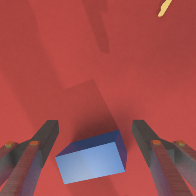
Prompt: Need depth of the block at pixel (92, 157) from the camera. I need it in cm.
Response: 16.7 cm

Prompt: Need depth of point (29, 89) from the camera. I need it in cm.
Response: 22.8 cm

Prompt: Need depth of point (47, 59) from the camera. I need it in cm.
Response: 21.8 cm

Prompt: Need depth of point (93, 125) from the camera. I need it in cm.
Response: 21.0 cm

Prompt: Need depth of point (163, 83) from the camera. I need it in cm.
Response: 18.6 cm

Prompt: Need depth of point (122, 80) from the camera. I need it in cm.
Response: 19.7 cm

